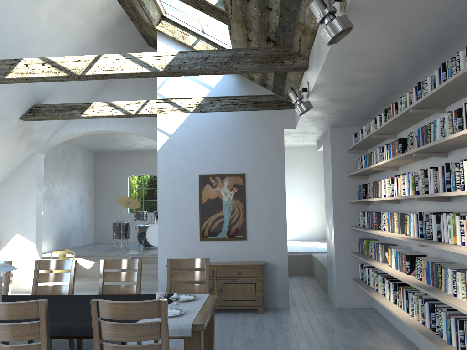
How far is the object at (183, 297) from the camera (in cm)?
359.2
